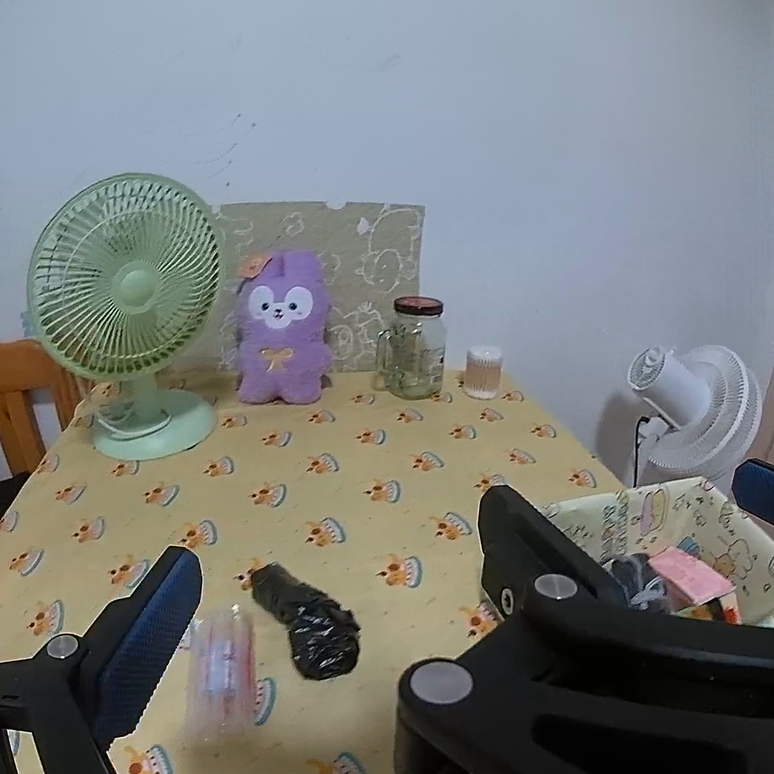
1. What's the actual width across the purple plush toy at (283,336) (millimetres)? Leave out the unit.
124
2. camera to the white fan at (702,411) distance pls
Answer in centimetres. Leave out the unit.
68.7
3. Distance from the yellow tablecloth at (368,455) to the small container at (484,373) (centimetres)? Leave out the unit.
25.2
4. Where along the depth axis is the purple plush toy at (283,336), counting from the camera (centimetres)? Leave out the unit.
60.9
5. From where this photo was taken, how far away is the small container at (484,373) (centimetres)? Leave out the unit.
67.4
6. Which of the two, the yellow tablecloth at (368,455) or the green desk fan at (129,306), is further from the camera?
yellow tablecloth
